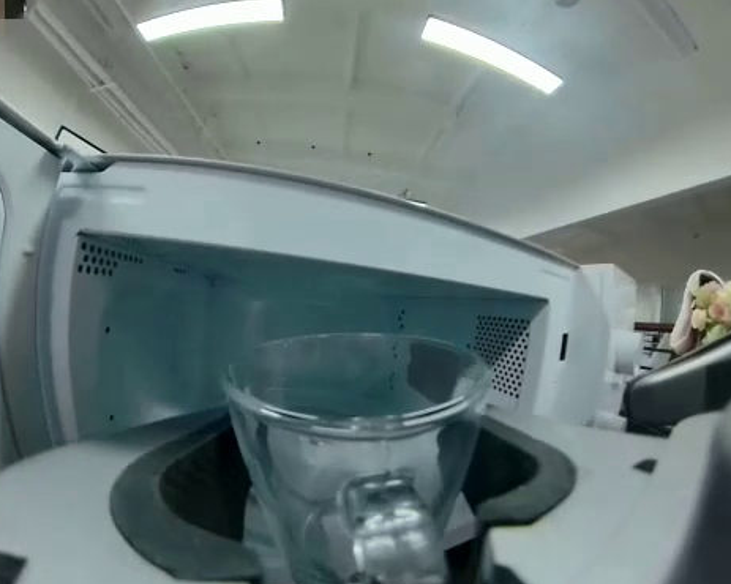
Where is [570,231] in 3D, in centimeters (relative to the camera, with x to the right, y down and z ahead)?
(294.6, -86.0, 278.7)

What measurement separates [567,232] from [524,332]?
4008 mm

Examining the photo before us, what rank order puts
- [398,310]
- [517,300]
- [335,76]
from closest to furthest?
1. [517,300]
2. [398,310]
3. [335,76]

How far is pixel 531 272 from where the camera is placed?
145 mm

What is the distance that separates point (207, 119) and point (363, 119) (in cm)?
282.3

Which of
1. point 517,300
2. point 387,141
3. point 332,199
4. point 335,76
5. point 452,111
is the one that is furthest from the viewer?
point 387,141

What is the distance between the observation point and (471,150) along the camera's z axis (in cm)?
388.9

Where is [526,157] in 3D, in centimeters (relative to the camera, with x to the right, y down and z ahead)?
(272.7, -225.8, 328.8)

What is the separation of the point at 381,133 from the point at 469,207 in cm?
268.8

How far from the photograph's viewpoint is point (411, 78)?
8.241 ft

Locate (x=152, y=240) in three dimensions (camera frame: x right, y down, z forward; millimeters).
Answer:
(-90, -22, 79)

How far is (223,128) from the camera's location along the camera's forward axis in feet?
11.57

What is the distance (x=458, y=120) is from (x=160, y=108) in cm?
455.6

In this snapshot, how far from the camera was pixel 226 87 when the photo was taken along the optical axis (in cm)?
256.8

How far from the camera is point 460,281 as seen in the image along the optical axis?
0.12m

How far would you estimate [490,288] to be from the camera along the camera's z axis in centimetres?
13.5

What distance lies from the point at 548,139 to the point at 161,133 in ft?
19.18

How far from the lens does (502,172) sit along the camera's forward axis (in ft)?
12.91

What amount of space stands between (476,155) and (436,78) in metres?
1.96

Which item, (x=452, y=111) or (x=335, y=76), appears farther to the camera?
(x=452, y=111)

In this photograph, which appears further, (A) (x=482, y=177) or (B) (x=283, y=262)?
(A) (x=482, y=177)

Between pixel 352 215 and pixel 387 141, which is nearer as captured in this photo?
pixel 352 215

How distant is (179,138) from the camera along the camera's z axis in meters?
2.89
